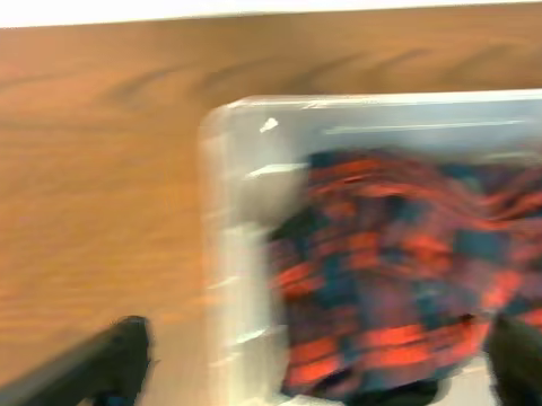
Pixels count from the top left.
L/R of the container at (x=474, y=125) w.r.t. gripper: Right.
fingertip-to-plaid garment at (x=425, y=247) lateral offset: 3.7 inches right.
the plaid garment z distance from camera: 11.9 inches.
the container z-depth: 13.9 inches.
